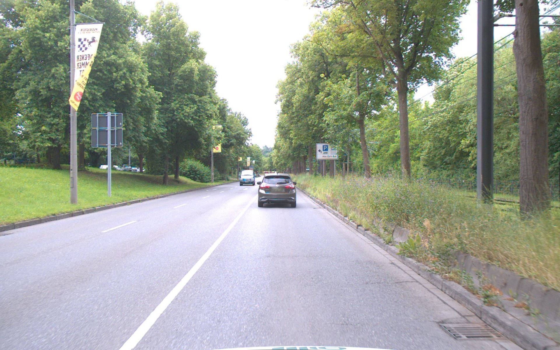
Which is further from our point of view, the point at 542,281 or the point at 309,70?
the point at 309,70

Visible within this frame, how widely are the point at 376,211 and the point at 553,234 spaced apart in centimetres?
686

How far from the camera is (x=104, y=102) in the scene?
108ft

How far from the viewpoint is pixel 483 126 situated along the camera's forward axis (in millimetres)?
13421

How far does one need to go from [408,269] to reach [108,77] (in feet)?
98.4

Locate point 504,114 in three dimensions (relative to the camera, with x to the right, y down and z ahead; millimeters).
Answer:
(18643, -4673, 39937)

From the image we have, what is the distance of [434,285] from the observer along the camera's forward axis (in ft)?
21.8

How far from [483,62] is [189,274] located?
10470 mm

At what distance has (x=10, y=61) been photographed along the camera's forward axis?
116 ft

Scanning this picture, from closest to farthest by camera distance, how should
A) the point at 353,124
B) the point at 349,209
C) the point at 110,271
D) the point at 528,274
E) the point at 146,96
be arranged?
1. the point at 528,274
2. the point at 110,271
3. the point at 349,209
4. the point at 353,124
5. the point at 146,96

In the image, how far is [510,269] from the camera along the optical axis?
18.7 feet

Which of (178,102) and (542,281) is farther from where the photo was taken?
(178,102)

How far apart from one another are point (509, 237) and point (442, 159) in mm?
52338

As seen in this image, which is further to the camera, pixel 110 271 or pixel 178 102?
pixel 178 102

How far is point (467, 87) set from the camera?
3996 cm

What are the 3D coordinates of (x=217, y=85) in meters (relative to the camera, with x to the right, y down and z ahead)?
(-6.91, -8.54, 48.38)

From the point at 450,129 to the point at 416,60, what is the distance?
32711 millimetres

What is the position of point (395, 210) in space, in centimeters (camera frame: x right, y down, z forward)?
(254, 85, 1085)

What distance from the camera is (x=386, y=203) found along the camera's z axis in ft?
37.4

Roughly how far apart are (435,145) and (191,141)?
30.3 metres

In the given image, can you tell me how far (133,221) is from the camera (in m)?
15.1

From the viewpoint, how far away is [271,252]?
9.15 m

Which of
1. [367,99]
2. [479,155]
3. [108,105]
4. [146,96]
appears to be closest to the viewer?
[479,155]
